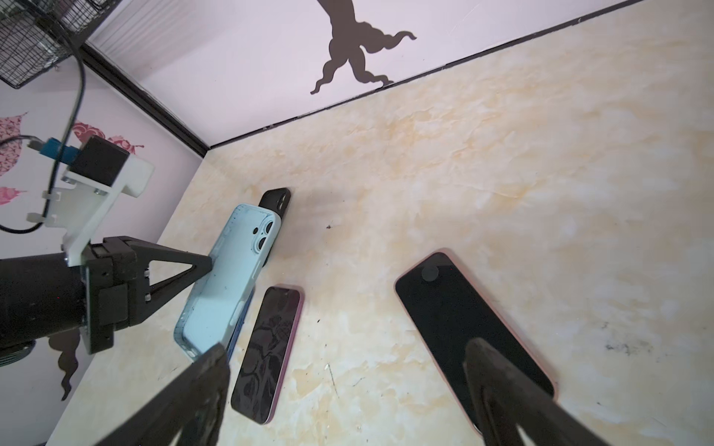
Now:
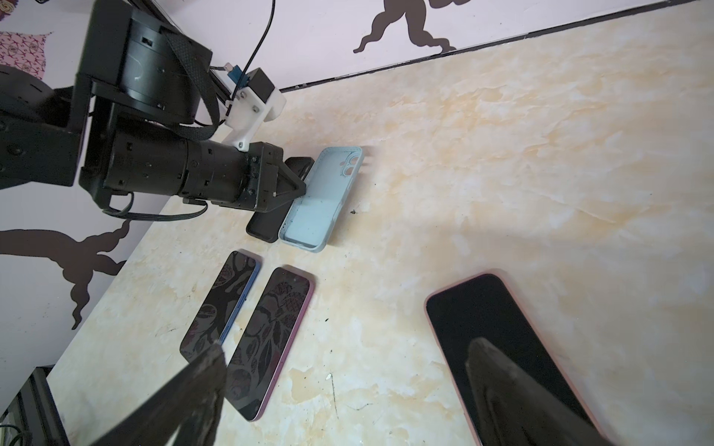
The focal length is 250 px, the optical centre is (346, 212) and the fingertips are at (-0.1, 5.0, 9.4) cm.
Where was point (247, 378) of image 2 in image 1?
[255, 389]
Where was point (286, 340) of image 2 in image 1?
[285, 347]
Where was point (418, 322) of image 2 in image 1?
[391, 302]
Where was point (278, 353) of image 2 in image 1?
[280, 360]
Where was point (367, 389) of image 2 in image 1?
[359, 367]
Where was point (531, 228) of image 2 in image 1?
[463, 212]
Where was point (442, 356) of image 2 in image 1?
[412, 323]
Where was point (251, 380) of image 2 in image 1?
[257, 389]
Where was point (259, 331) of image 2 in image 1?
[260, 348]
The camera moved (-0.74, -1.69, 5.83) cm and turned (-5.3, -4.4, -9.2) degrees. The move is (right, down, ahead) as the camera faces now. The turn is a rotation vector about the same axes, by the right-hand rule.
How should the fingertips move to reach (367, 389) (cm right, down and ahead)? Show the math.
Same point in image 1: (359, 367)
Lens distortion: small
Corrected for the turn = (359, 367) rotated by (5.3, 4.4, 9.2) degrees = (355, 339)
Disparity in y = 339 − 389 = -50 px
Pixels from centre = 339 − 212 = 127 px
Depth = (focal length × move down − pixels from centre × move ahead) ÷ disparity = (250 × (-1.69) − 127 × 5.83) ÷ (-50) = (-422.5 − 740.41) ÷ (-50) = -1162.91 ÷ (-50) = 23.3 cm
Right of the camera ≈ 2.0 cm
Down from the camera ≈ 15.6 cm
Offset = (right, down, depth) − fingertips = (2.0, 15.6, 23.3) − (-0.1, 5.0, 9.4) = (2.1, 10.6, 13.9) cm
Is that point where the fingertips would close? no
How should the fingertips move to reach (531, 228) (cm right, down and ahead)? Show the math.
Same point in image 1: (463, 212)
Lens distortion: small
Corrected for the turn = (463, 212) rotated by (5.3, 4.4, 9.2) degrees = (488, 210)
Disparity in x = 488 − 531 = -43 px
Pixels from centre = 488 − 346 = 142 px
Depth = (focal length × move right − pixels from centre × move ahead) ÷ disparity = (250 × (-0.74) − 142 × 5.83) ÷ (-43) = (-185 − 827.86) ÷ (-43) = -1012.86 ÷ (-43) = 23.6 cm
Right of the camera = (x − centre x) × depth ÷ focal length = (531 − 346) × 23.6 ÷ 250 = 17.5 cm
Down from the camera = (y − centre y) × depth ÷ focal length = (228 − 212) × 23.6 ÷ 250 = 1.5 cm
Offset = (right, down, depth) − fingertips = (17.5, 1.5, 23.6) − (-0.1, 5.0, 9.4) = (17.6, -3.5, 14.2) cm
Is that point where the fingertips would close? no
